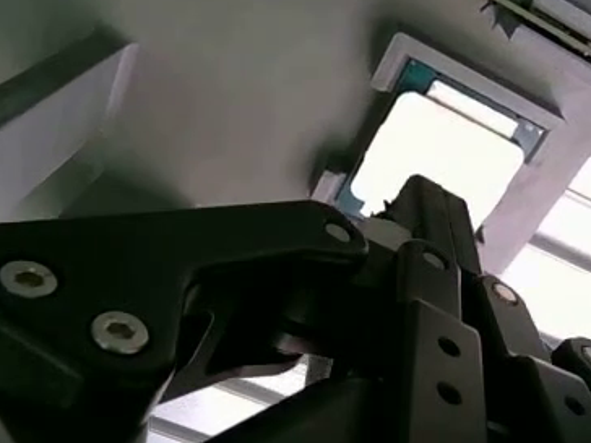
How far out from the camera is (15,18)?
208 millimetres

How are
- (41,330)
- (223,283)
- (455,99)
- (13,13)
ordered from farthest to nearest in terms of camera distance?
1. (13,13)
2. (455,99)
3. (223,283)
4. (41,330)

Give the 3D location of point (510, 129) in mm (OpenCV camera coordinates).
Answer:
(63, -27, 185)

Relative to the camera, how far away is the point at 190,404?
0.286 meters

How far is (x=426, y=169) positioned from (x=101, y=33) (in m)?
0.106

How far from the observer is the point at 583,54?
6.43 inches

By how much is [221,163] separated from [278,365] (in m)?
0.118

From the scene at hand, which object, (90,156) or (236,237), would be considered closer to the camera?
(236,237)

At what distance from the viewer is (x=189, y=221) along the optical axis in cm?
10.4

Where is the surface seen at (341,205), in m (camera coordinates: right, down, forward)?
(0.015, -0.005, 0.207)

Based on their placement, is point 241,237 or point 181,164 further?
point 181,164

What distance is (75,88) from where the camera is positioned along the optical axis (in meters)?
0.177

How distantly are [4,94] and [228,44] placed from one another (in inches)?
2.68

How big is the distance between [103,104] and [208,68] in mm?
34

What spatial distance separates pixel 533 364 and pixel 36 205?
193 millimetres

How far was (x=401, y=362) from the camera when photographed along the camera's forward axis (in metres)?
0.087

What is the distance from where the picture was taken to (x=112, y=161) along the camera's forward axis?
0.740 ft

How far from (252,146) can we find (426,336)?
134 mm

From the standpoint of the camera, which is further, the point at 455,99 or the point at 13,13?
the point at 13,13

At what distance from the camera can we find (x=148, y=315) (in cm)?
8.2

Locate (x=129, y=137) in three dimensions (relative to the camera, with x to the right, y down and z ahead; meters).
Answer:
(-0.053, -0.027, 0.220)

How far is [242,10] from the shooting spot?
195 millimetres

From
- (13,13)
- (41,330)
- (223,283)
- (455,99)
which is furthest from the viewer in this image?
(13,13)
